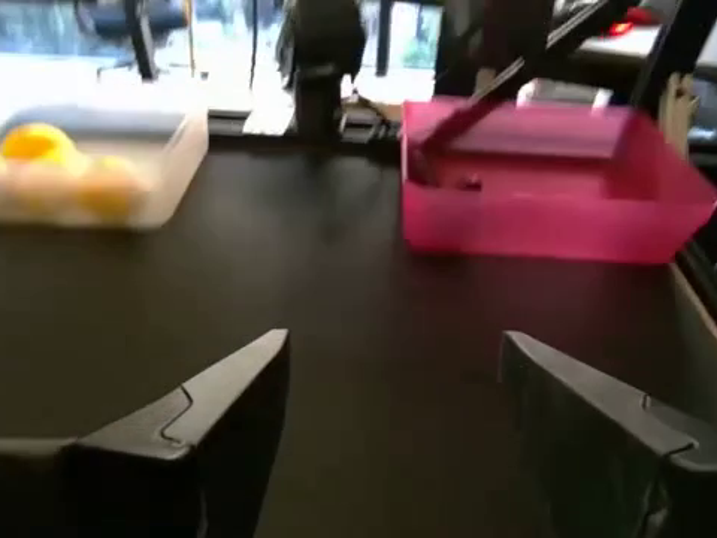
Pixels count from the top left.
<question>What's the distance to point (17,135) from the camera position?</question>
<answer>17.9 inches.</answer>
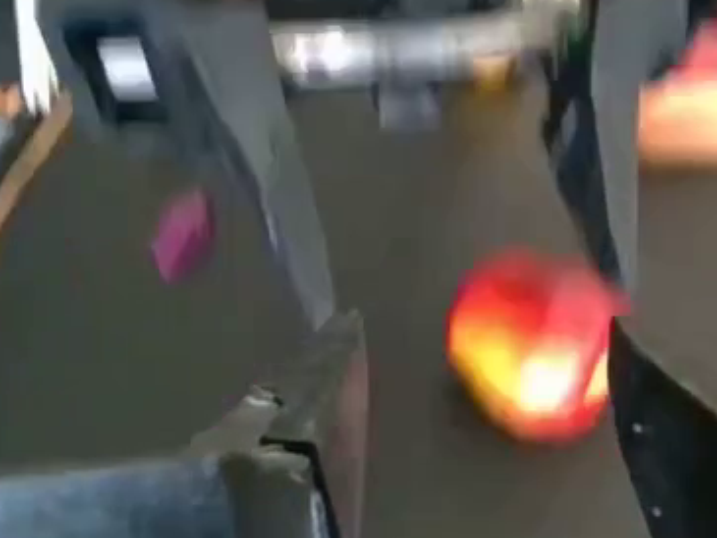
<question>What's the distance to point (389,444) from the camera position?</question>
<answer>13.1 inches.</answer>
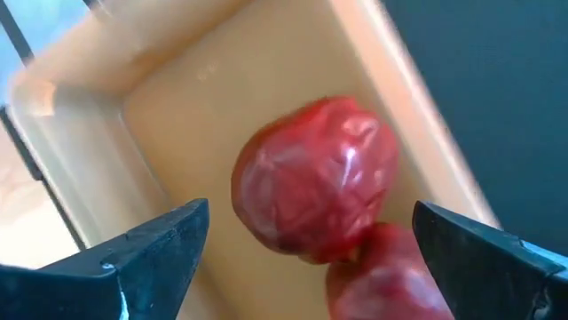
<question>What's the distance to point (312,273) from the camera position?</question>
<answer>8.3 inches.</answer>
